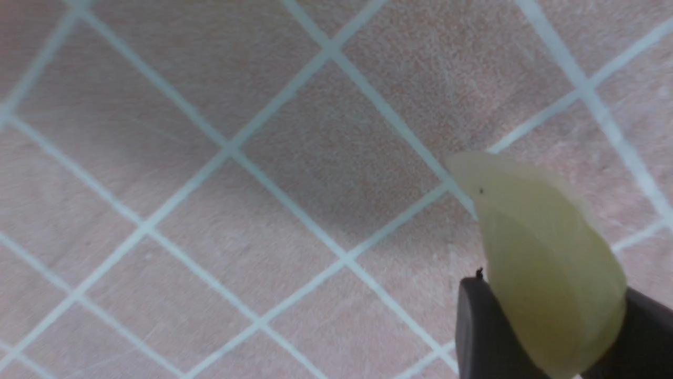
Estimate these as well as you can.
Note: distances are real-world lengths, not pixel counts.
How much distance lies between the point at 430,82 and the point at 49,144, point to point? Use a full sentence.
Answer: In the real scene, the point at 430,82 and the point at 49,144 are separated by 4.1 in, point to point.
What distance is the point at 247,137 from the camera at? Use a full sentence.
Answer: The point at 247,137 lies at roughly 5.0 in from the camera.
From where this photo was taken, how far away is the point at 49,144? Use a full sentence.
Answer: In camera coordinates, the point at 49,144 has a depth of 5.3 in.
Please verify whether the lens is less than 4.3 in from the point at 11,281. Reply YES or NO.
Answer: NO.
